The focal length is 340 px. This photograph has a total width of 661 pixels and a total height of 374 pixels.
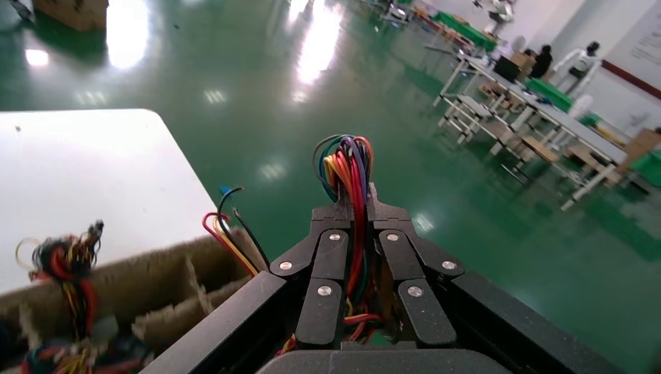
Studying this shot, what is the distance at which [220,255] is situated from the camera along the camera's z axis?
1.888ft

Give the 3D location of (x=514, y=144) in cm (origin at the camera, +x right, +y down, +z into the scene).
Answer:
(227.2, -58.1, 425.4)

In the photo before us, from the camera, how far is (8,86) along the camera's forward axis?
186.4 cm

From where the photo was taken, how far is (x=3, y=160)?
0.79m

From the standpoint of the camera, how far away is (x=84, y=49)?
7.704ft

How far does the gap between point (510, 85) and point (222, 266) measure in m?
4.38

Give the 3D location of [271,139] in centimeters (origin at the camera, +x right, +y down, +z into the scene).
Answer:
(-45.9, -38.4, 252.8)

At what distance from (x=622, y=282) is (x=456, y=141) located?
2.10 m

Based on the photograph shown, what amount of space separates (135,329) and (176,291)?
0.409ft

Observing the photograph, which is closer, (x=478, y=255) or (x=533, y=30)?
(x=478, y=255)

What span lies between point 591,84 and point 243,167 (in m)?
6.00

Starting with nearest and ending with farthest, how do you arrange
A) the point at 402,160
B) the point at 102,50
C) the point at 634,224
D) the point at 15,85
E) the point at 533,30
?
the point at 15,85, the point at 102,50, the point at 402,160, the point at 634,224, the point at 533,30

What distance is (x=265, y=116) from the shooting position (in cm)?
270.2

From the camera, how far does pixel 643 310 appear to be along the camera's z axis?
9.876 feet

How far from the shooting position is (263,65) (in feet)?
10.76

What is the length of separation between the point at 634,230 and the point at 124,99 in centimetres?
572.1

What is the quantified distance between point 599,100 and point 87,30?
6.83 meters

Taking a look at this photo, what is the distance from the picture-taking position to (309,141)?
8.890 ft

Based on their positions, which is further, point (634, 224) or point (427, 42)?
point (427, 42)

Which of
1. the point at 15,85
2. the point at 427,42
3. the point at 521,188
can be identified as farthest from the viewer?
the point at 427,42

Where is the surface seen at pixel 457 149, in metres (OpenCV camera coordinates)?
(1.390, -0.458, 3.812)

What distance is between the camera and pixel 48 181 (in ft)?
2.61

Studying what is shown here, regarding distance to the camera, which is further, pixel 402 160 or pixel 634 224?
pixel 634 224
